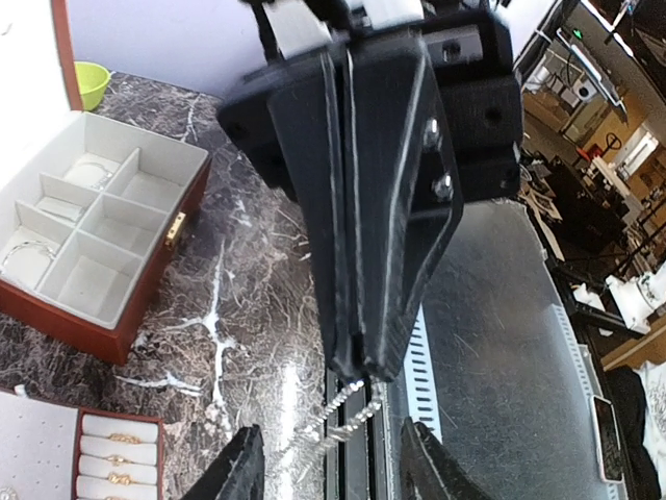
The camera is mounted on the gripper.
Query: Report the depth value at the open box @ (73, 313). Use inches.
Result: 7.9
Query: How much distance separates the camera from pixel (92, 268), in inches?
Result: 11.2
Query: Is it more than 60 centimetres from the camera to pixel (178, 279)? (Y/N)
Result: N
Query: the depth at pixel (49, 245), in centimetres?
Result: 27.2
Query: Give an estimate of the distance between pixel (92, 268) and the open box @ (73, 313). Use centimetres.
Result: 9.8
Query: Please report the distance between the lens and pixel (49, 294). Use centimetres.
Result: 23.3
